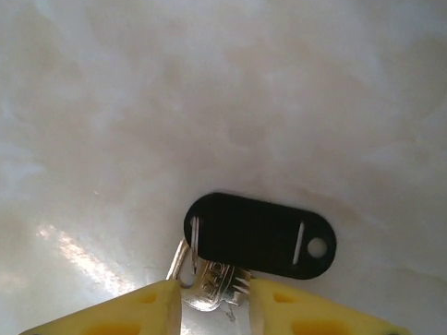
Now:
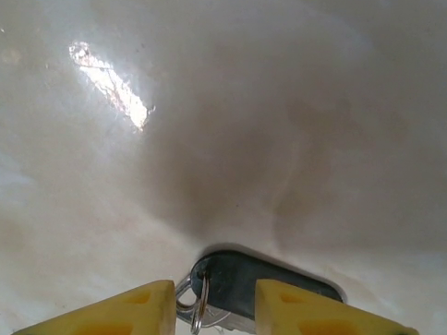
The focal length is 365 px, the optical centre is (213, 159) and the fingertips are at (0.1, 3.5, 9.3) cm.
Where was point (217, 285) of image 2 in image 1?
[206, 229]
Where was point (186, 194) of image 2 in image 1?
[168, 144]
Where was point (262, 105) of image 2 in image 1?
[207, 54]
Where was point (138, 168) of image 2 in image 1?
[128, 129]
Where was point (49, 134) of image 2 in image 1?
[59, 118]
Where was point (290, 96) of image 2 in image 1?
[224, 43]
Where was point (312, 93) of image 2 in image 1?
[237, 37]
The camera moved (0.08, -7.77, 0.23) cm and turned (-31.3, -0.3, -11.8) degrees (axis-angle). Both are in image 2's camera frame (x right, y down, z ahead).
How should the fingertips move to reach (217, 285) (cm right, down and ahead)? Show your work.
In image 1: (206, 229)
Lens distortion: small
Without the rotation = (206, 229) rotated by (31.3, 0.3, 11.8) degrees = (214, 22)
Parallax in y = 22 - 285 = -263 px
Pixels from centre = 22 - 159 = -137 px
Depth = (focal length * move down - pixels from centre * move ahead) / parallax = (365 * (-7.77) - (-137) * 0.23) / (-263) = (-2836.05 - (-31.51)) / (-263) = -2804.54 / (-263) = 10.7 cm
Right of the camera = (x - centre x) * depth / focal length = (217 - 213) * 10.7 / 365 = 0.1 cm
Down from the camera = (y - centre y) * depth / focal length = (285 - 159) * 10.7 / 365 = 3.7 cm
Offset = (right, down, depth) - fingertips = (0.1, 3.7, 10.7) - (0.1, 3.5, 9.3) = (0.0, 0.2, 1.4) cm
Would the fingertips close on that exact spot? maybe
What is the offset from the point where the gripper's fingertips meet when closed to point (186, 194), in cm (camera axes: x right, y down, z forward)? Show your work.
In image 1: (168, 144)
Lens distortion: small
Without the rotation = (168, 144) rotated by (31.3, 0.3, 11.8) degrees = (190, -94)
Parallax in y = -94 - 194 = -288 px
Pixels from centre = -94 - 159 = -253 px
Depth = (focal length * move down - pixels from centre * move ahead) / parallax = (365 * (-7.77) - (-253) * 0.23) / (-288) = (-2836.05 - (-58.19)) / (-288) = -2777.86 / (-288) = 9.6 cm
Right of the camera = (x - centre x) * depth / focal length = (186 - 213) * 9.6 / 365 = -0.7 cm
Down from the camera = (y - centre y) * depth / focal length = (194 - 159) * 9.6 / 365 = 0.9 cm
Offset = (right, down, depth) - fingertips = (-0.7, 0.9, 9.6) - (0.1, 3.5, 9.3) = (-0.8, -2.6, 0.3) cm
Would the fingertips close on that exact spot? no
